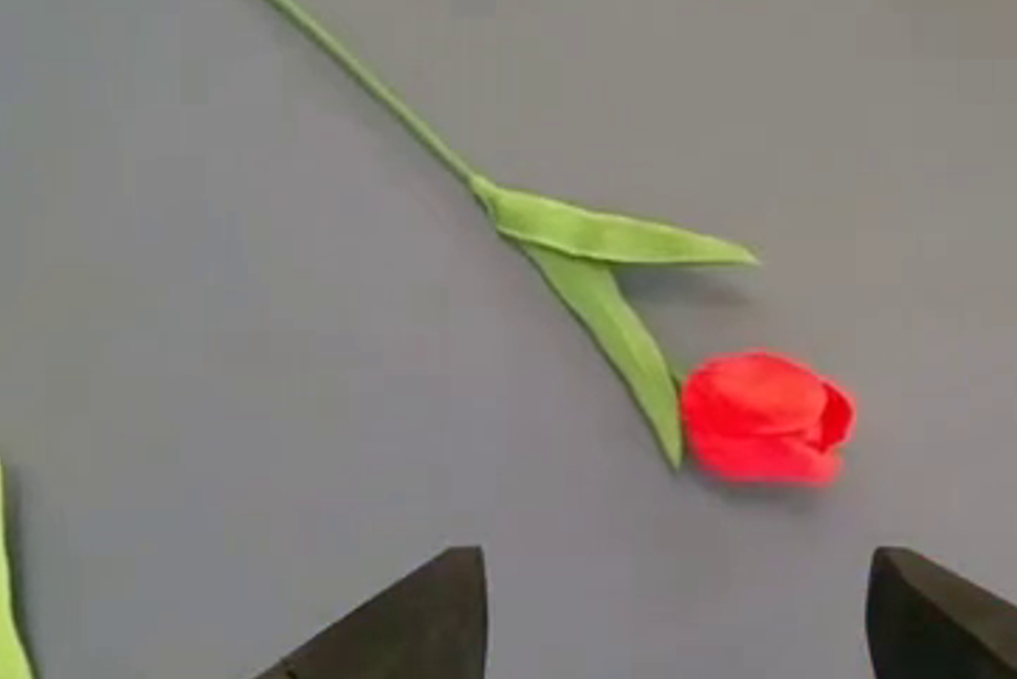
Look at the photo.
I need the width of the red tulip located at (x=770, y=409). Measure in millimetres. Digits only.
45
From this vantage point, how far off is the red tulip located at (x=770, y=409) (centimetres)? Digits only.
24.2
